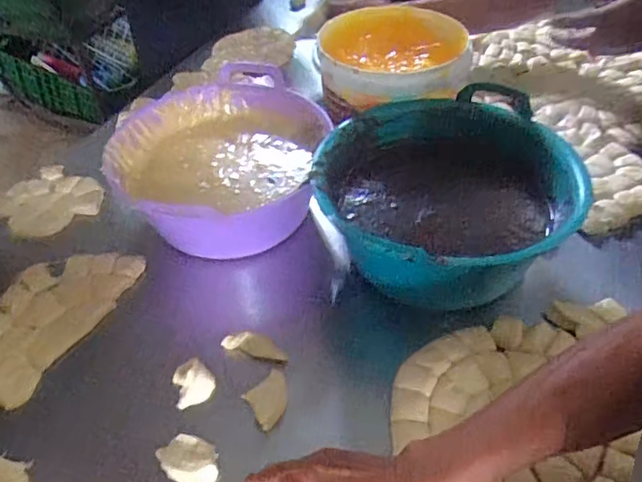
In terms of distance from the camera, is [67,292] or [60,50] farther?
[60,50]

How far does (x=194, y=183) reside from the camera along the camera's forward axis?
0.70 meters

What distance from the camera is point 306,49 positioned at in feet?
3.38

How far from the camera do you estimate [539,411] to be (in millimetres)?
398

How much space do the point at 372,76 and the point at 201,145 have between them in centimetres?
25.7

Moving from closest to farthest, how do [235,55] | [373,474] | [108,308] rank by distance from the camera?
1. [373,474]
2. [108,308]
3. [235,55]

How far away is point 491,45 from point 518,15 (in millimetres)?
84

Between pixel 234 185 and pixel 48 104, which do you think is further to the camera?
pixel 48 104

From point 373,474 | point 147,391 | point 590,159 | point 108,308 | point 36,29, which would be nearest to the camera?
point 373,474

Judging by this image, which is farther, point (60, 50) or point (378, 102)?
point (60, 50)

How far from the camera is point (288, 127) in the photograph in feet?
2.56

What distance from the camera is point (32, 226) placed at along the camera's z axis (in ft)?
2.51

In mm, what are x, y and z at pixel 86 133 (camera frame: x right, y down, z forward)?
(-1105, -505, 2566)

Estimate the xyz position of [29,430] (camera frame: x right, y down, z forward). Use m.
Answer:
(-0.361, 0.234, 0.674)

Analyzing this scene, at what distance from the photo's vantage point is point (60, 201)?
785mm

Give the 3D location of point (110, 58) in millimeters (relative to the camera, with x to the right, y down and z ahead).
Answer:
(-964, -836, 2497)

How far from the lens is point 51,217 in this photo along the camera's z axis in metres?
0.77

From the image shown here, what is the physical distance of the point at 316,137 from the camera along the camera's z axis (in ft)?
2.47

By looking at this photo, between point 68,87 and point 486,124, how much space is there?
2.15 meters

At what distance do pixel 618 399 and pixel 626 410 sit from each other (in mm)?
11

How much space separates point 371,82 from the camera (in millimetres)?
729

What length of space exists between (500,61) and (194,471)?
90.9 cm

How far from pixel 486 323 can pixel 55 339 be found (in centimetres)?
49.8
